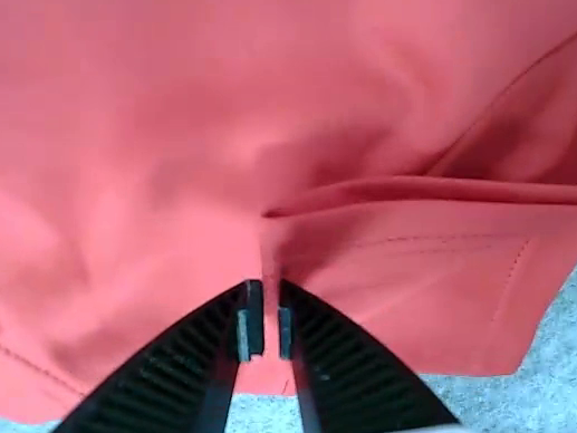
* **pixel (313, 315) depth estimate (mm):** 116
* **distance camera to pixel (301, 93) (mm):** 121
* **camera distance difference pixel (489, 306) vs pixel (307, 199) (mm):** 39
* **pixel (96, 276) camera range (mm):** 134
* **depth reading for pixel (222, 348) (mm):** 106
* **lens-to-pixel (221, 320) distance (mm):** 115
